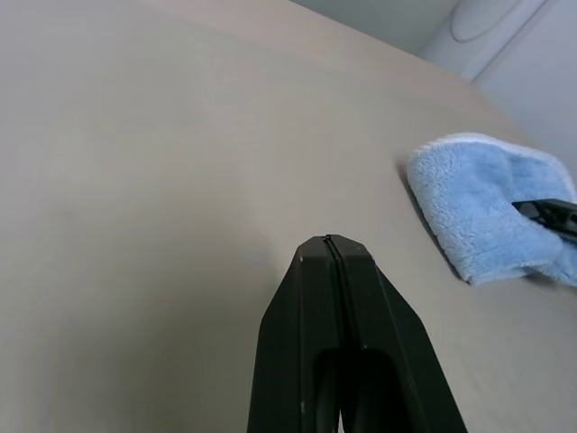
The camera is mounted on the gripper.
Looking through the camera, the surface at [338, 274] is about 7.3 centimeters away.
Straight-line distance, the surface at [268, 352] to the surface at [237, 244]: 10.9 centimeters.
Between the surface at [237, 244] and the surface at [455, 291], the one lying at greater depth is the surface at [455, 291].
The camera sees the surface at [338, 292] at a depth of 6.9 centimeters.
